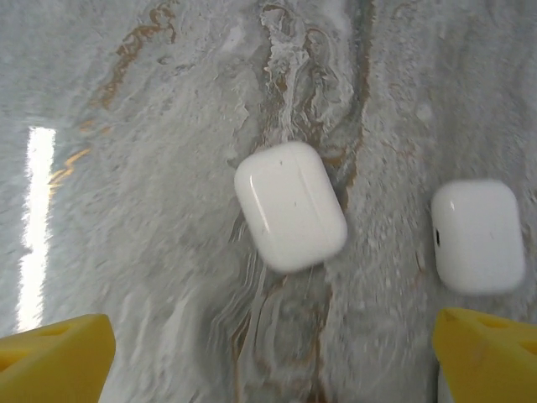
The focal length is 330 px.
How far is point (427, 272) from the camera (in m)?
0.179
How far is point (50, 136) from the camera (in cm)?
15.7
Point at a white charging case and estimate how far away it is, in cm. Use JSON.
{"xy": [476, 222], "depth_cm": 16.5}
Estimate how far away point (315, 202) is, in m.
0.152
